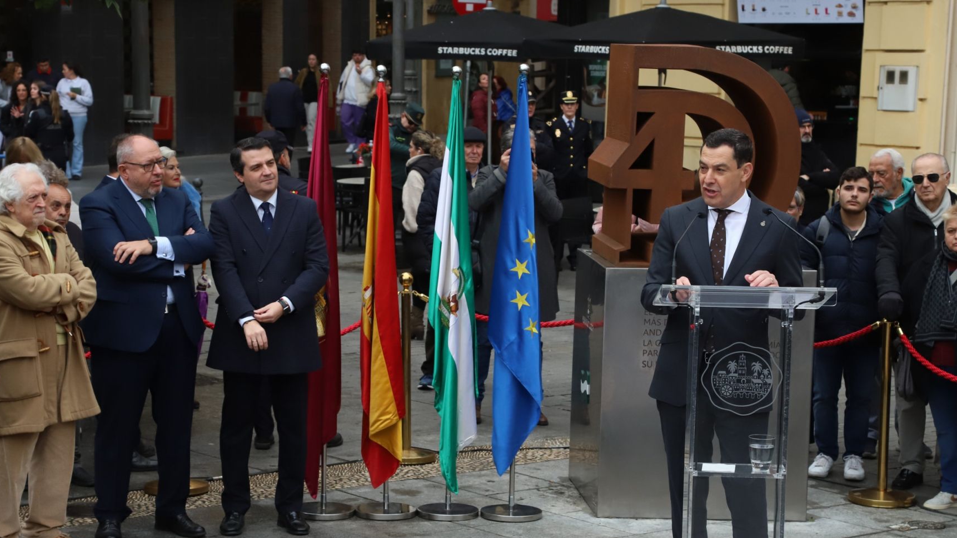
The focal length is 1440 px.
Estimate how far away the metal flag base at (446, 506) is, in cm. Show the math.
Edge pixels: (416, 508), (479, 511)
Physical span ≈ 33.9 cm
Span in the image = √((479 − 416)² + (511 − 508)²) = 63 px
Distance = focal length × physical span ÷ span in the image = 1440 × 33.9 ÷ 63 = 774.9 cm
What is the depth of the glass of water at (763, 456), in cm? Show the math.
Edge pixels: (762, 434), (762, 473)
Physical span ≈ 14.3 cm
Span in the image = 473 − 434 = 39 px
Distance = focal length × physical span ÷ span in the image = 1440 × 14.3 ÷ 39 = 528.0 cm
